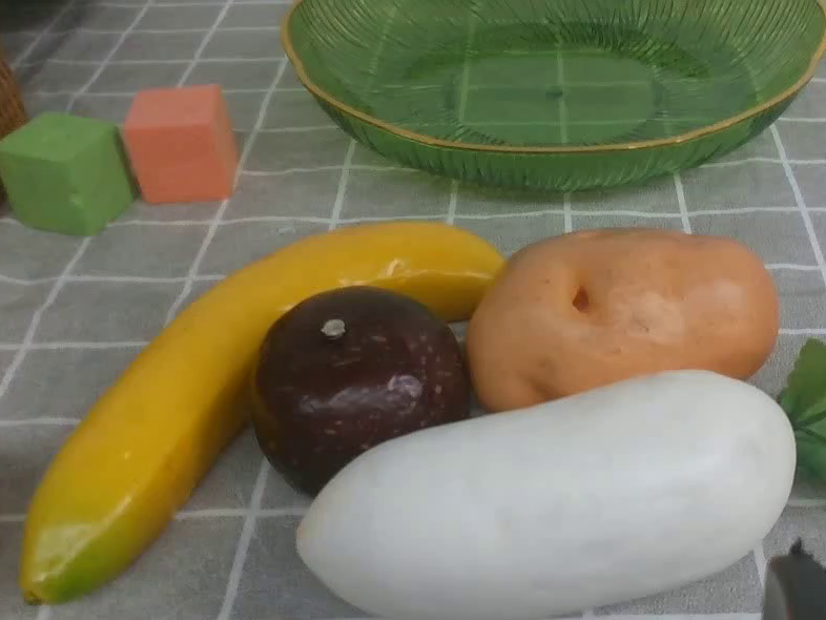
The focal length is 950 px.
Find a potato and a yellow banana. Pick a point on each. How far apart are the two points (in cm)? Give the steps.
Potato: pixel (617, 303), depth ≈ 26.0 cm
Yellow banana: pixel (149, 439), depth ≈ 26.5 cm
Gap in the image plane ≈ 13.5 cm
Depth gap = 26.5 - 26.0 = 0.5 cm
Total distance = √(gap in the image plane² + depth gap²) = √(13.5² + 0.5²) = 13.5 cm
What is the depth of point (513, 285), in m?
0.273
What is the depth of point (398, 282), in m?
0.319
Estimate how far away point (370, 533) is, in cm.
21.8
